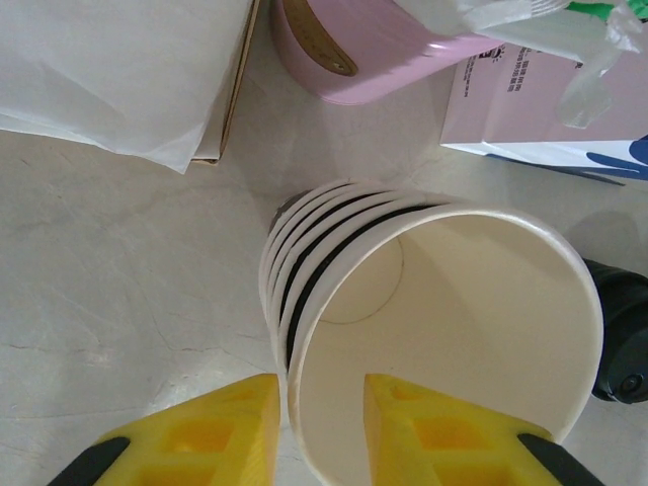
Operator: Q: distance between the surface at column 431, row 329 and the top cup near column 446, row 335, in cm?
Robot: 0.9 centimetres
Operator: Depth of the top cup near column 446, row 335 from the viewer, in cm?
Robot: 16.3 centimetres
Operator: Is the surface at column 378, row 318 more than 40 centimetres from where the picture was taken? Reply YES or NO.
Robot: NO
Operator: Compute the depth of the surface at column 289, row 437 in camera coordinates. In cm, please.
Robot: 32.2 centimetres
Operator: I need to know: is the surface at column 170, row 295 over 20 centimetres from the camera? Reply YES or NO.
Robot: YES
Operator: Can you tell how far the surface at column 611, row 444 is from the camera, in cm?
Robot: 39.5 centimetres
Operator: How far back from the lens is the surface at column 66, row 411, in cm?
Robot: 28.1 centimetres
